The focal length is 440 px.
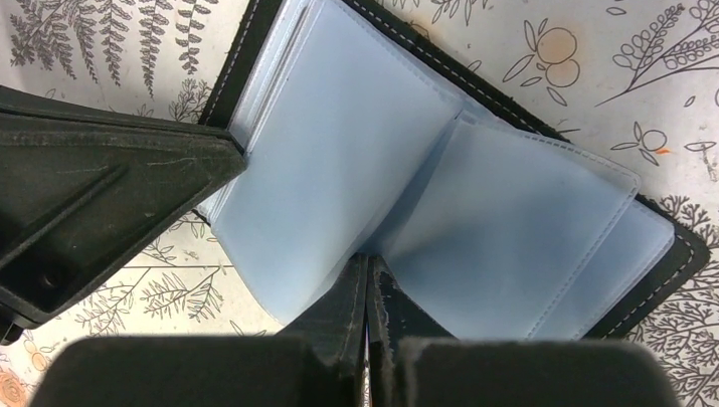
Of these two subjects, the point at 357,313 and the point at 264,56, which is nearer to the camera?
the point at 357,313

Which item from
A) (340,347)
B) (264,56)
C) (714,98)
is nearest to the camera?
(340,347)

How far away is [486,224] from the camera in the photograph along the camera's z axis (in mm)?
125

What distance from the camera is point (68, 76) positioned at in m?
0.19

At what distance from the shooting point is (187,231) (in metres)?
0.18

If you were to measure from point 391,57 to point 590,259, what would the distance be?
0.08 m

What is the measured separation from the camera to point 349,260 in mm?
139

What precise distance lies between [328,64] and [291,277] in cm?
7.2

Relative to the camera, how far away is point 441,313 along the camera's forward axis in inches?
5.33

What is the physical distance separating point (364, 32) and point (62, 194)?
104 mm

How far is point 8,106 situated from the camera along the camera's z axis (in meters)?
0.13

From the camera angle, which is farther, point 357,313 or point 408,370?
point 357,313

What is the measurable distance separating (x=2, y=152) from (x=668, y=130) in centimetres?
18.2

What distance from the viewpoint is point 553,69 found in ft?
0.40

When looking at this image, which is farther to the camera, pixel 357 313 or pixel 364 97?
pixel 364 97

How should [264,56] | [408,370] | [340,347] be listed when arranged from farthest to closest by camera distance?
[264,56] > [340,347] > [408,370]

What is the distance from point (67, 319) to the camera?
0.745ft

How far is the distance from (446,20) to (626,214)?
0.245ft

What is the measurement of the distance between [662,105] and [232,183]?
0.13m

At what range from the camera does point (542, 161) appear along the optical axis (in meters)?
0.12

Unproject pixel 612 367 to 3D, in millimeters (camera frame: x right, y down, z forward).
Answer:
(19, 12, 31)

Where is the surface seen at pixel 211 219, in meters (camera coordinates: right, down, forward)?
(-0.056, 0.006, 0.166)

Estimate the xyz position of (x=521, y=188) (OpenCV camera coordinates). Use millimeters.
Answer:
(45, -4, 120)
